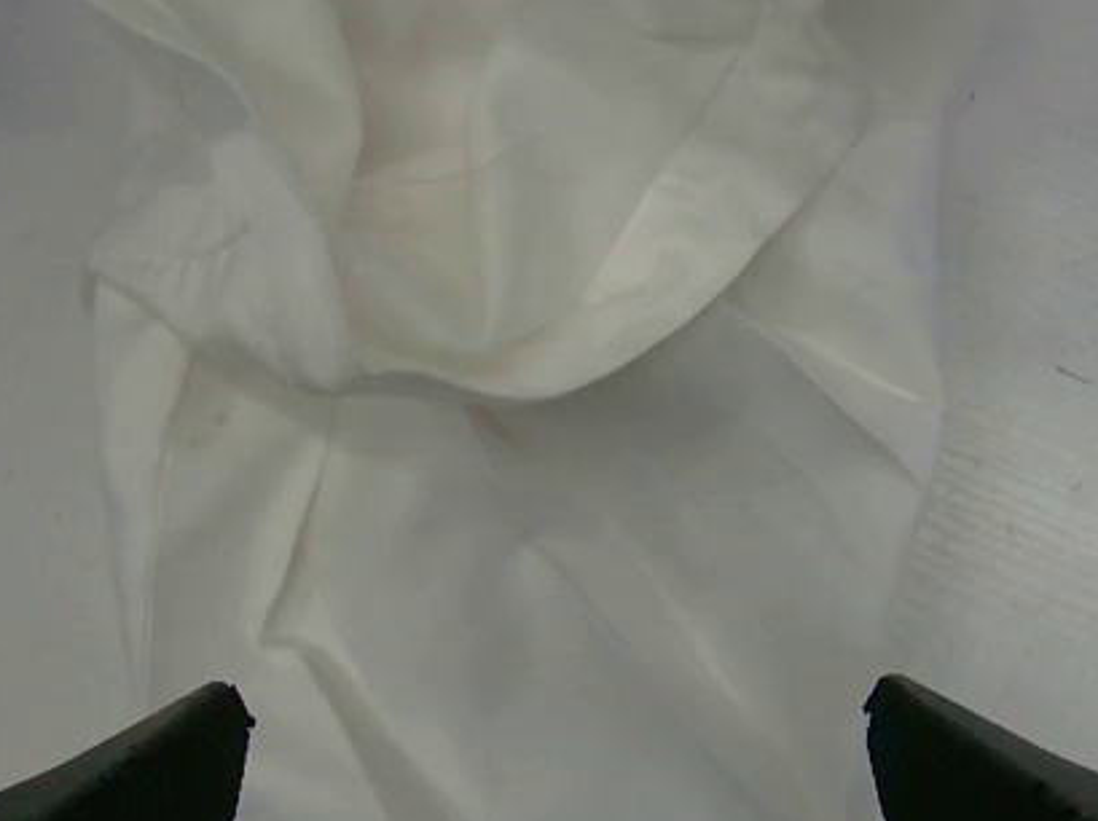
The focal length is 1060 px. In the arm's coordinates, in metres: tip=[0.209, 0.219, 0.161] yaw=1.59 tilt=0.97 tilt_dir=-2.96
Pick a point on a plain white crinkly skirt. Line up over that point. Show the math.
Plain white crinkly skirt: at (546, 481)
Where the gripper would land: (683, 652)
Error right in the picture ≈ -0.038 m
Error up in the picture ≈ 0.048 m
Picture right, in the arm's axes = (cos(yaw), sin(yaw)) = (cos(1.59), sin(1.59)) = (-0.019, 1.000)
Picture up, in the arm's axes = (-sin(yaw), cos(yaw)) = (-1.000, -0.019)
Move = error right · picture right + error up · picture up = -0.038 · (-0.019, 1.000) + 0.048 · (-1.000, -0.019) = (-0.047, -0.039) m
New position = tip + move = (0.209, 0.219) + (-0.047, -0.039) = (0.162, 0.180) m
Length of the move = √((-0.047)² + (-0.039)²) = 0.061 m
Already lined up (within 0.02 m)? 0.061 ≥ 0.02, so no
